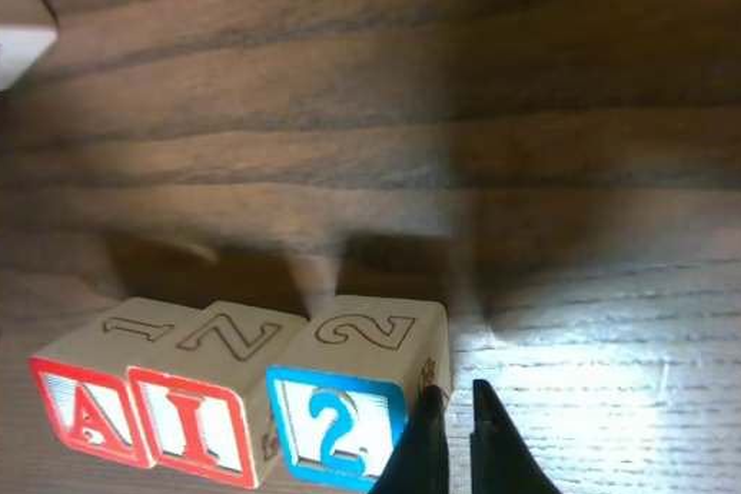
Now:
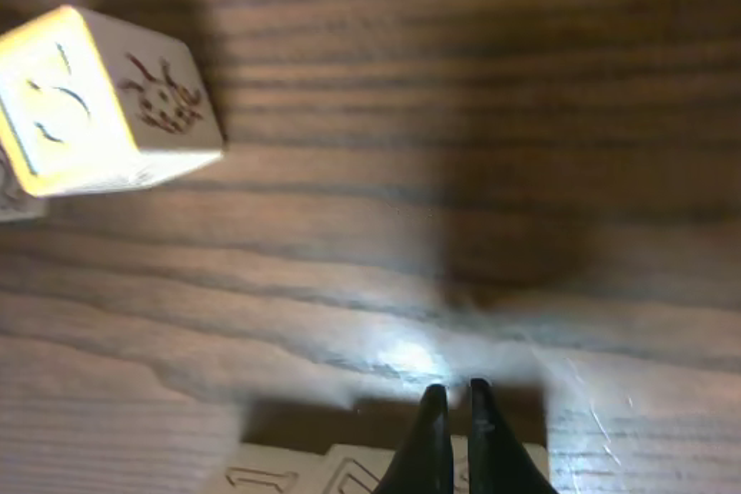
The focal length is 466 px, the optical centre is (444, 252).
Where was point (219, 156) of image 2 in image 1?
[54, 40]
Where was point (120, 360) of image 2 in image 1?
[55, 275]
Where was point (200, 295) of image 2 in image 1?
[95, 198]
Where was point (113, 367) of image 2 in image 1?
[53, 283]
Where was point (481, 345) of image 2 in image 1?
[360, 203]
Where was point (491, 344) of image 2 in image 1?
[369, 200]
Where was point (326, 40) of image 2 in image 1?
out of view
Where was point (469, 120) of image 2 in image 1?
out of view
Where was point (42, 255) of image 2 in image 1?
out of view
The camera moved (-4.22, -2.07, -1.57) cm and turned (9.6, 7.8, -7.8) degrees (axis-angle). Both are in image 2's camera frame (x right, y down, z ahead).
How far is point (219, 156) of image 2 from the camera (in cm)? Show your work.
Match in image 1: (54, 40)
Lens distortion: small
Corrected for the turn = (54, 40) rotated by (-9.6, -7.8, 7.8) degrees = (-2, 52)
Disparity in x = -2 - 219 = -221 px
Pixels from centre = -2 - 444 = -446 px
Depth = (focal length * move right - pixels from centre * move ahead) / disparity = (466 * (-4.22) - (-446) * (-1.57)) / (-221) = (-1966.52 - 700.22) / (-221) = -2666.74 / (-221) = 12.1 cm
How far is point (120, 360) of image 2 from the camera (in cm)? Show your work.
Match in image 1: (55, 275)
Lens distortion: small
Corrected for the turn = (55, 275) rotated by (-9.6, -7.8, 7.8) degrees = (-79, 297)
Disparity in x = -79 - 120 = -199 px
Pixels from centre = -79 - 444 = -523 px
Depth = (focal length * move right - pixels from centre * move ahead) / disparity = (466 * (-4.22) - (-523) * (-1.57)) / (-199) = (-1966.52 - 821.11) / (-199) = -2787.63 / (-199) = 14.0 cm
